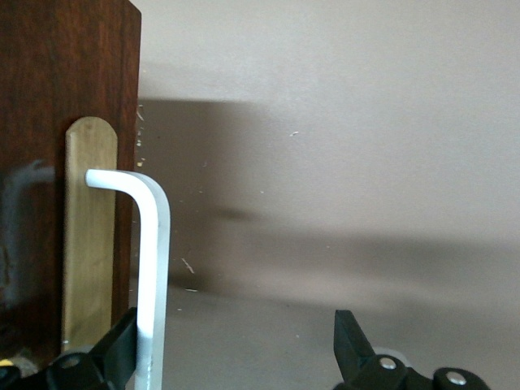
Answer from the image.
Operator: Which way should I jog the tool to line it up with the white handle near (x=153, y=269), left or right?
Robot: Left.
